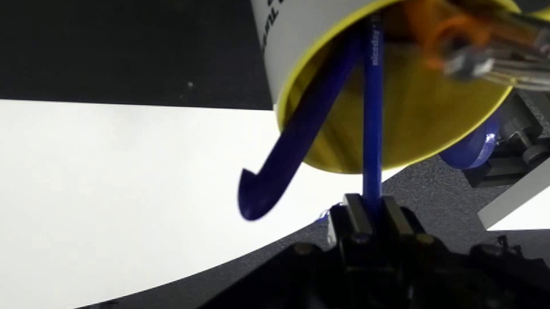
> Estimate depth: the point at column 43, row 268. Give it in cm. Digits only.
38.3
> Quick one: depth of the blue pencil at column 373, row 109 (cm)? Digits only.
14.5
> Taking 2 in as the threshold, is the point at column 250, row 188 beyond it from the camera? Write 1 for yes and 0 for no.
1
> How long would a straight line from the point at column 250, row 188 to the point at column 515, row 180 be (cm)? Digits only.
42.5
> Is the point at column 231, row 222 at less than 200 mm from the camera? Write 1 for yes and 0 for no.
0
